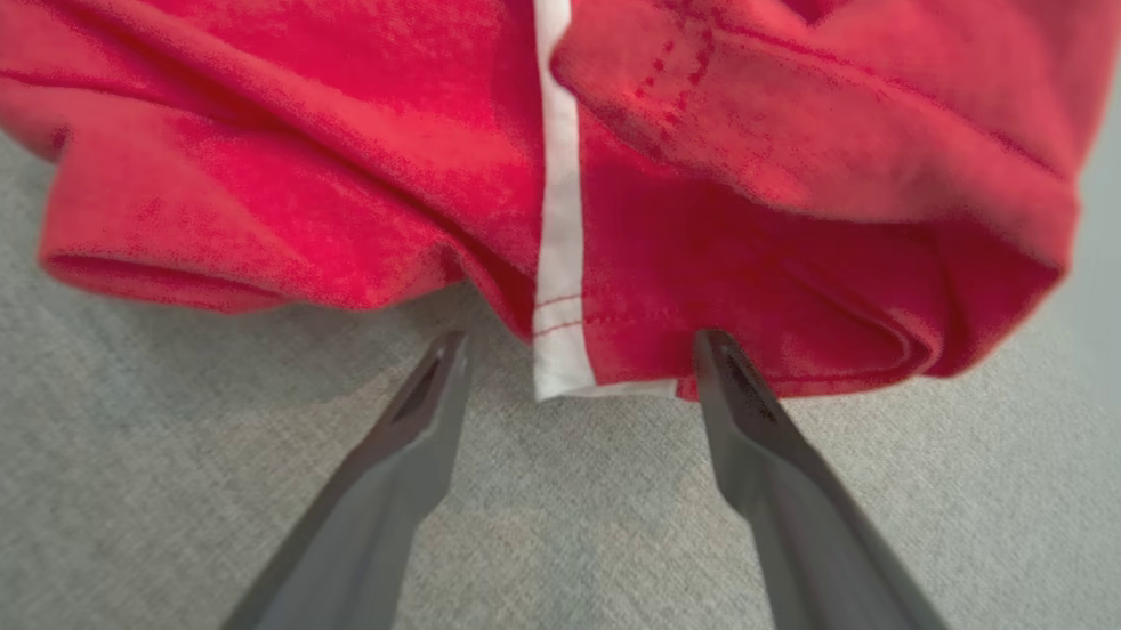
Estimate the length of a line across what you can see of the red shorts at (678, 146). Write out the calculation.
True size ≈ 14.4 cm
Edge pixels: (26, 146), (1090, 146)
Apparent size = 1090 - 26 = 1064 px
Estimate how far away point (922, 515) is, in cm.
17.7
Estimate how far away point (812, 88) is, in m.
0.060
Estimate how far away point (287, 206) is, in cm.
9.3
